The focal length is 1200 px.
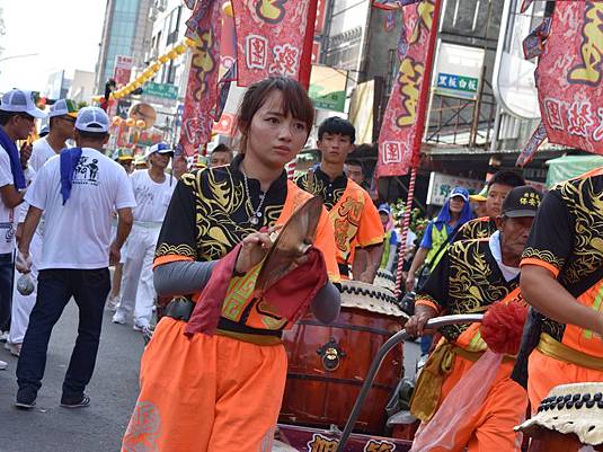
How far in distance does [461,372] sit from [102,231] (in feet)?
11.0

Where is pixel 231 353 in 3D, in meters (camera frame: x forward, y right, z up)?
(4.16, -0.24, -0.44)

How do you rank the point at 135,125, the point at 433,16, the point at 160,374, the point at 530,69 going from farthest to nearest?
the point at 135,125, the point at 530,69, the point at 433,16, the point at 160,374

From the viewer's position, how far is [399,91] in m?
13.7

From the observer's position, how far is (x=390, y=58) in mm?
42351

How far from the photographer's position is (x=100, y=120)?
8809 millimetres

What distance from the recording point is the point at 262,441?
4118 millimetres

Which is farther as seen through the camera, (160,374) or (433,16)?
(433,16)

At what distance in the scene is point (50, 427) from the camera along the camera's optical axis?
7.80 meters

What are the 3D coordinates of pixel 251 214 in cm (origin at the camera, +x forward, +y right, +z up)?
(436, -18, 4)

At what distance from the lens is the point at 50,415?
8154 mm

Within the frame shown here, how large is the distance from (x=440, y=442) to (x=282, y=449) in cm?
127

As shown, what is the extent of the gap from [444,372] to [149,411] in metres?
2.51

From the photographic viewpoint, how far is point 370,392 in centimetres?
726

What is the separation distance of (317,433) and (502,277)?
158 cm

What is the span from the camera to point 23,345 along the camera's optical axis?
8226mm

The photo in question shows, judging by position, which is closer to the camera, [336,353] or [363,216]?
[336,353]

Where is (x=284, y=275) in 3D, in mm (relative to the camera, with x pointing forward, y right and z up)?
(4032, -57, -166)

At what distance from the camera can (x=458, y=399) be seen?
5.95m

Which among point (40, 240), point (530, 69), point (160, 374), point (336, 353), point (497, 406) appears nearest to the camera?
point (160, 374)

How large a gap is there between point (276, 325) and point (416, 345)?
1437 cm

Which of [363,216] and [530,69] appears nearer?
[363,216]

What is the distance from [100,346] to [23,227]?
3.52 m
